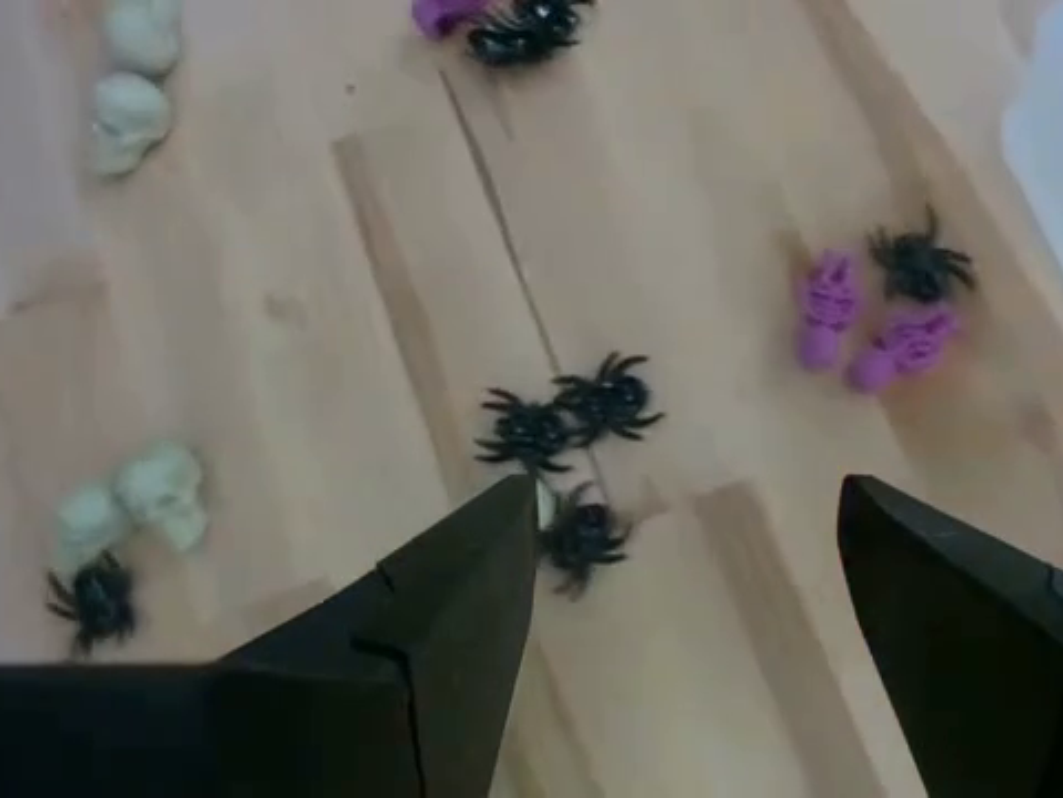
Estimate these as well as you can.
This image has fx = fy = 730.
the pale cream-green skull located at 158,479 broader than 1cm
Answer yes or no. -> Yes.
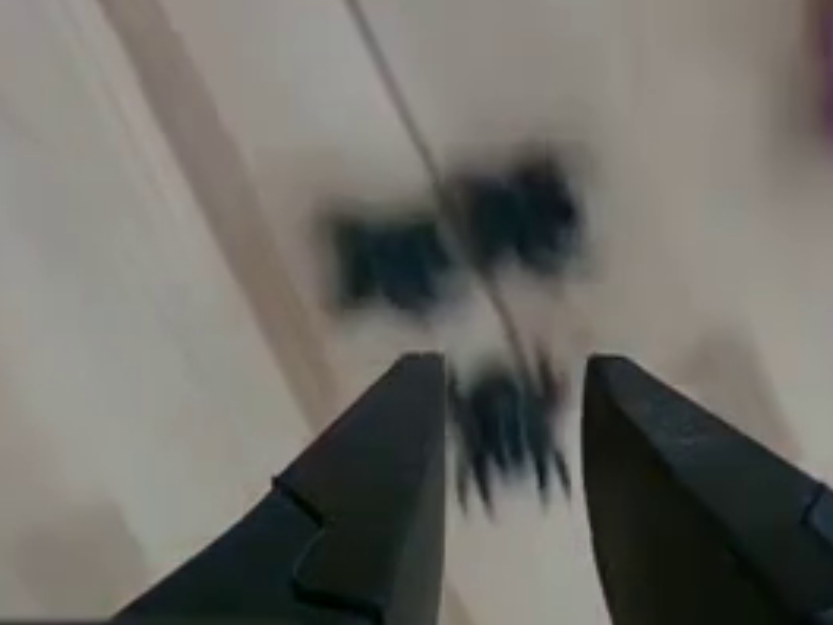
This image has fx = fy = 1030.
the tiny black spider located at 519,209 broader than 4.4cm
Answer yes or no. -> No.
